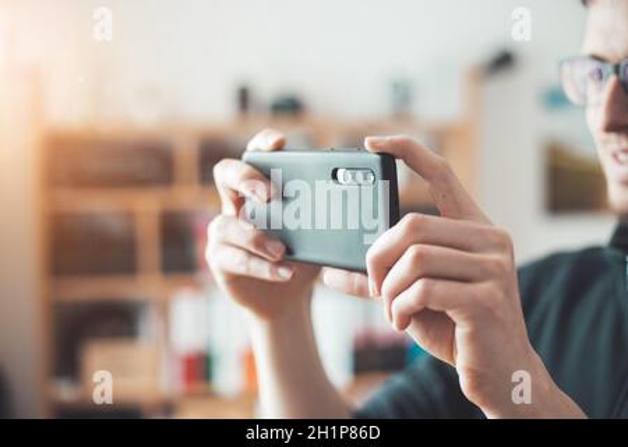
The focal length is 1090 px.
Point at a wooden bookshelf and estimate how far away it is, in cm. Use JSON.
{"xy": [175, 204], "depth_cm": 366.2}
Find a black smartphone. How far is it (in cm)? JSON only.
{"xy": [327, 203], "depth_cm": 108.3}
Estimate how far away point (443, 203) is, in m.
1.014
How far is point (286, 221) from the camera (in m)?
1.128
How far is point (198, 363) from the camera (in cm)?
357.3
